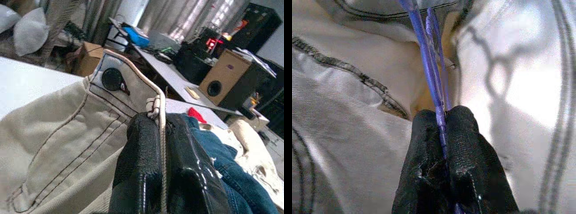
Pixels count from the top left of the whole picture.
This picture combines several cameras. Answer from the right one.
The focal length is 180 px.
Q: Does the surface at (339, 61) fall at a range of less than 130 millimetres from the camera? Answer yes or no.
A: no
Q: Does the surface at (414, 161) fall at a range of less than 100 millimetres from the camera? Answer yes or no.
A: yes
Q: Does the surface at (451, 142) fall at a range of less than 38 millimetres from the camera? Answer yes or no.
A: no
Q: Does the surface at (480, 147) fall at a range of less than 120 millimetres from the camera? Answer yes or no.
A: yes
Q: Does the surface at (479, 156) fall at a range of less than 150 millimetres from the camera? Answer yes or no.
A: yes
